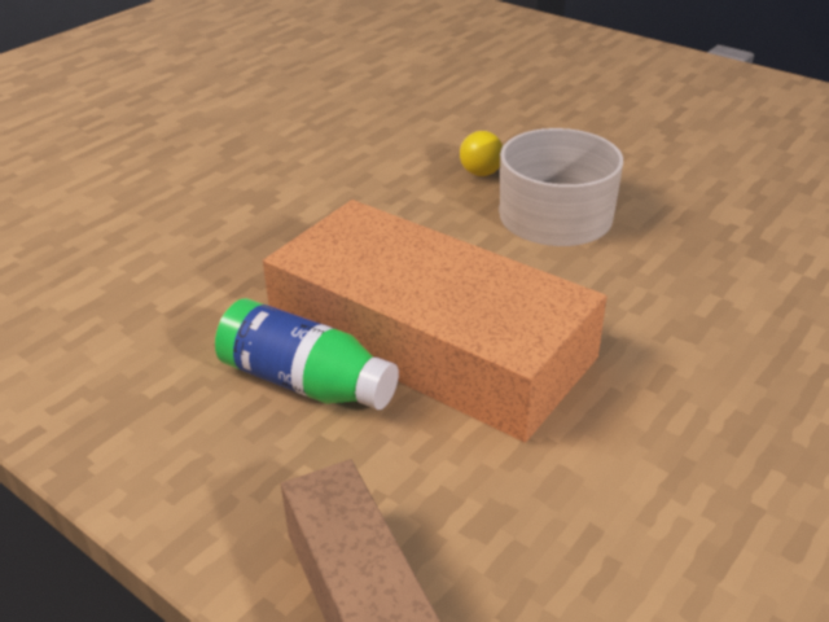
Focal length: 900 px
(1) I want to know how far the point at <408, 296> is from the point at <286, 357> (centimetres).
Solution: 9
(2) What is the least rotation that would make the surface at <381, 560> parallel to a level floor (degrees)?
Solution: 0
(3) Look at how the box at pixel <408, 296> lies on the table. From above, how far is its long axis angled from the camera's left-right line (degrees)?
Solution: 36
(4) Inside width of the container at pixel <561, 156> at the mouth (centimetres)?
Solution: 9
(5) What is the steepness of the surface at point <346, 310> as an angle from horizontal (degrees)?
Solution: 90
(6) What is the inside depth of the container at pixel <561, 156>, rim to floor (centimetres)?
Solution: 5
